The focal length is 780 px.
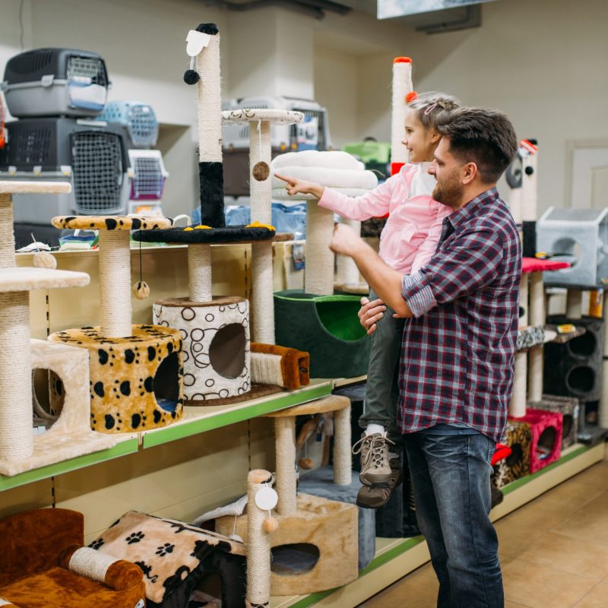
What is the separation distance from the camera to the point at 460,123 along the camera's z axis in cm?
162

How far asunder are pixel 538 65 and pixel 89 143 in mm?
3833

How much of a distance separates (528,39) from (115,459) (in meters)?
5.16

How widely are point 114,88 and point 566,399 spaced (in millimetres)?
3430

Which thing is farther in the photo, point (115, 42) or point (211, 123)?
point (115, 42)

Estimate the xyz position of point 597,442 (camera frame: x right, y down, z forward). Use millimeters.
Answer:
(1443, 681, 3826)

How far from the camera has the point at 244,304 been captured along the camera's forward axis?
209 cm

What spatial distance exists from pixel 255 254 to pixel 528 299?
1.76m

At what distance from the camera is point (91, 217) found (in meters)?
1.75

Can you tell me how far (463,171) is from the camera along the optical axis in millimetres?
1647

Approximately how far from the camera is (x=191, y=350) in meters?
1.99

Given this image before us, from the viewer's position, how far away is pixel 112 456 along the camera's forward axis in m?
1.69

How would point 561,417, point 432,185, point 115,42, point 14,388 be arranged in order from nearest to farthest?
point 14,388, point 432,185, point 561,417, point 115,42

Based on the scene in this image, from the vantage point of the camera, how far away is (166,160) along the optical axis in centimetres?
584

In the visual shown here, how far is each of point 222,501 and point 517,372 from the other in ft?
4.88

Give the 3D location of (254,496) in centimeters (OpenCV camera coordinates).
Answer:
(-12, 48, 192)

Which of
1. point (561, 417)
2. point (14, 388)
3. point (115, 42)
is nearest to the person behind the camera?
point (14, 388)

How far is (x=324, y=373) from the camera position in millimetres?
2350

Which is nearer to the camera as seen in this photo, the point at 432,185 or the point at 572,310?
the point at 432,185

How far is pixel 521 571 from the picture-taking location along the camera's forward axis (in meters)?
2.66

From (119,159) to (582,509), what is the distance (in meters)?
2.65

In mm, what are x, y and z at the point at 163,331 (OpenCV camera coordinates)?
(-344, 68, 1912)

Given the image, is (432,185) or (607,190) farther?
(607,190)
